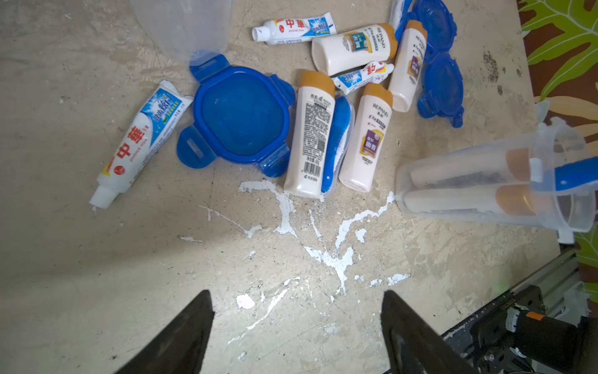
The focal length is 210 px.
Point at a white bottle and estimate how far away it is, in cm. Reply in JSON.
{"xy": [316, 87], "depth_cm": 21.0}
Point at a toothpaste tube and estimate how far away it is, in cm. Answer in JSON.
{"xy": [148, 133], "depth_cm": 16.2}
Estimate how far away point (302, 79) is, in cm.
21.4
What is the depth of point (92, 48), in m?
0.162
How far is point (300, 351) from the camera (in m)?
0.207
